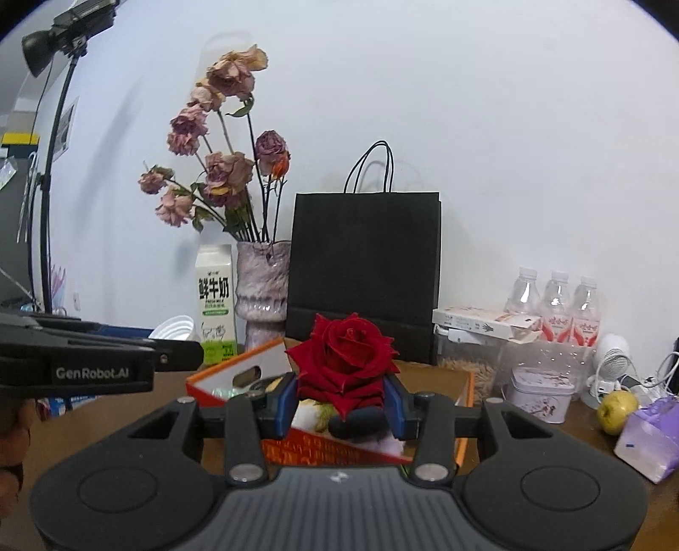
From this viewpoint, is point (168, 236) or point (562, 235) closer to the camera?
point (562, 235)

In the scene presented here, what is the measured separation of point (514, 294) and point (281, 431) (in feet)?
1.716

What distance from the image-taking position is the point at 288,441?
294 mm

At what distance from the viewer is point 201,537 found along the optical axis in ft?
0.118

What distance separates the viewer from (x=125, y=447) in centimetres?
5.5

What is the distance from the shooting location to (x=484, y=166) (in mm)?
487

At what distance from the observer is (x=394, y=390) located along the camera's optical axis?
0.116 m

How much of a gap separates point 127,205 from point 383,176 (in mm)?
887

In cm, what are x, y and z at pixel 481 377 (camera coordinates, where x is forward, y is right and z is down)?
(44.9, 22.1, 11.3)

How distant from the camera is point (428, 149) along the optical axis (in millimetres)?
519

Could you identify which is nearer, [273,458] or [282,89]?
[273,458]

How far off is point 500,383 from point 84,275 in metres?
1.590

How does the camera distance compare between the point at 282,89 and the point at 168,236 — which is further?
the point at 168,236

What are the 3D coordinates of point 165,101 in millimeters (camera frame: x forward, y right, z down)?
(749, -571, -667)

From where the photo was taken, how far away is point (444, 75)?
471 millimetres

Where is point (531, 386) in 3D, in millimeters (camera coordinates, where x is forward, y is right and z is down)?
(394, 281, 120)

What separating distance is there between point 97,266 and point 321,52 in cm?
114.5

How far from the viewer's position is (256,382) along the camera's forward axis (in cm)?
47.5

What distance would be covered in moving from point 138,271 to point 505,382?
42.03 inches

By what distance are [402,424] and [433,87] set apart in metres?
0.626

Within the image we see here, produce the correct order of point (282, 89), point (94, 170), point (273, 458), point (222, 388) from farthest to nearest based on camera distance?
point (94, 170) → point (282, 89) → point (222, 388) → point (273, 458)

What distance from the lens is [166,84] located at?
2.426 ft

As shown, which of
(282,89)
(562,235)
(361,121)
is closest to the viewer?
(562,235)
